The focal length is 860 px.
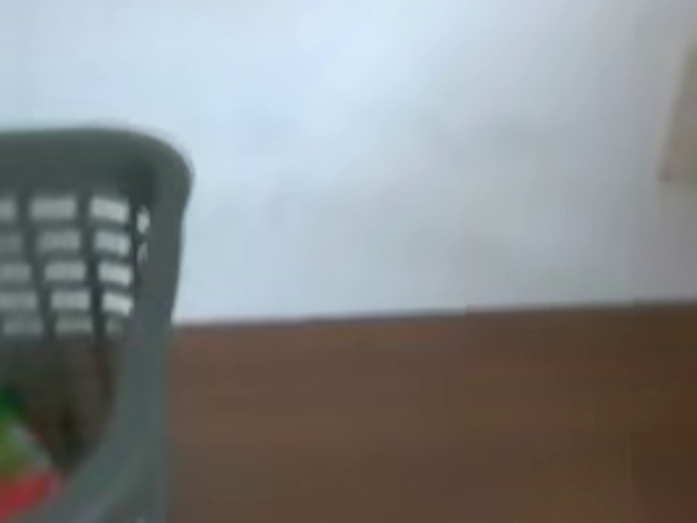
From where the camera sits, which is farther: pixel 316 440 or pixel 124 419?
pixel 316 440

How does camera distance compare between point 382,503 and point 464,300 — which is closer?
point 382,503

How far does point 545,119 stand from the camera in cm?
68.9

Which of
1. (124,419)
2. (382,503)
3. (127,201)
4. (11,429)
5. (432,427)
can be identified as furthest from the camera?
(432,427)

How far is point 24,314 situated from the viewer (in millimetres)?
555

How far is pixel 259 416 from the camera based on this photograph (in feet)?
2.27

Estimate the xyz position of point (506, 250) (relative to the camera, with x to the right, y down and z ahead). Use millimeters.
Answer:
(138, -10, 766)

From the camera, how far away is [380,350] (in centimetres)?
75.4

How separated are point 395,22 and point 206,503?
0.38 meters

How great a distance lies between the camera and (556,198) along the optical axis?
2.416 ft

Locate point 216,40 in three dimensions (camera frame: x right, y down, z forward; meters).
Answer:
(-0.099, -0.165, 0.627)

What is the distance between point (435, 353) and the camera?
29.62 inches

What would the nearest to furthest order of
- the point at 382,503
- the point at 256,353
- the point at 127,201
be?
the point at 127,201
the point at 382,503
the point at 256,353

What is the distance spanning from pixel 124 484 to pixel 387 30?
1.427 ft

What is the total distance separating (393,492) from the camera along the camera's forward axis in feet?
2.08

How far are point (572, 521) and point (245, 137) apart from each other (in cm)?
37.3

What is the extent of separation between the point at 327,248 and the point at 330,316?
7.6cm

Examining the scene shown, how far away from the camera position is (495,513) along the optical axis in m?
0.62

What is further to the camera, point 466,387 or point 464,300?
point 464,300

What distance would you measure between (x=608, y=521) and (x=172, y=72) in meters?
0.46

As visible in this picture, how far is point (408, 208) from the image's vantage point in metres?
0.73

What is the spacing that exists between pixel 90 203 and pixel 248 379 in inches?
10.31

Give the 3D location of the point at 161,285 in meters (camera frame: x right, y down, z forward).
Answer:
(-0.085, 0.011, 0.383)
